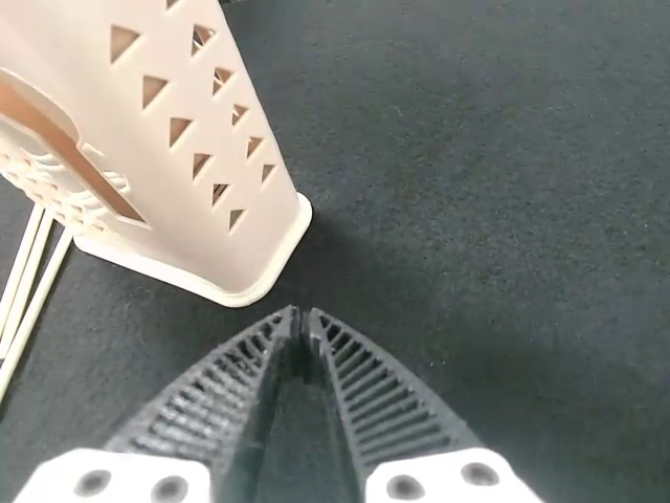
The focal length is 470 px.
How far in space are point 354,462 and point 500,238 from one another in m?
0.13

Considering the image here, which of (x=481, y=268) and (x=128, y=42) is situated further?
(x=481, y=268)

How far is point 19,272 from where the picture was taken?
26.6 centimetres

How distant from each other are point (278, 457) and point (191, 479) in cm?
10.5

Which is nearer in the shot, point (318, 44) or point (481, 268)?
point (481, 268)

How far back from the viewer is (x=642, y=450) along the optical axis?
0.474 ft

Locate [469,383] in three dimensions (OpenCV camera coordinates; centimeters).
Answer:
(4.9, 5.0, 16.9)

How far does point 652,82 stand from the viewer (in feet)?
0.70

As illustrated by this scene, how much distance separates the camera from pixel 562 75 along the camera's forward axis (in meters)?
0.23

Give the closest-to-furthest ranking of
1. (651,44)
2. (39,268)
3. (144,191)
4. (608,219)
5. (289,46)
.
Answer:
(144,191) < (608,219) < (651,44) < (39,268) < (289,46)

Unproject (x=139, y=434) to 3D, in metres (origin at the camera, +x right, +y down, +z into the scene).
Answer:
(-0.035, 0.036, 0.088)

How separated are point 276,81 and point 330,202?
10.6 cm

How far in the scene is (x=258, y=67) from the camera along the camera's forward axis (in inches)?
11.92

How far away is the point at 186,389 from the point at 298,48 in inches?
9.96

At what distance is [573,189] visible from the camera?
19.6 centimetres

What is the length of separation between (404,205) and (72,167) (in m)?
0.14

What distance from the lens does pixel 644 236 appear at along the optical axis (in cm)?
17.7

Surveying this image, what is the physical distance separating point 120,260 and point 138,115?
11.5cm

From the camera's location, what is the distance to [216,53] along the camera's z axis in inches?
6.61

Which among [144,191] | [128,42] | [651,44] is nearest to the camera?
[128,42]

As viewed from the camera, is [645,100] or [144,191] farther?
[645,100]

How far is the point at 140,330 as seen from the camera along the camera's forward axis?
22.0 cm

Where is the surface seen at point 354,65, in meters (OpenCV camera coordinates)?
(0.014, -0.103, 0.277)
